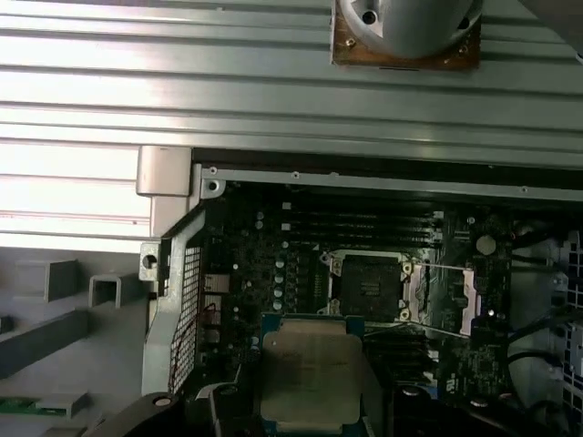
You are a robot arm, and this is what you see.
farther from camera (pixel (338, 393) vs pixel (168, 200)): pixel (168, 200)
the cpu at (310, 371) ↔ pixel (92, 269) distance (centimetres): 31.7
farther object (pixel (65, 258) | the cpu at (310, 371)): pixel (65, 258)
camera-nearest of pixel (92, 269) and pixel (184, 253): pixel (184, 253)
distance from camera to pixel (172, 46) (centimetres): 39.3
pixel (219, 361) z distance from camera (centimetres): 35.6
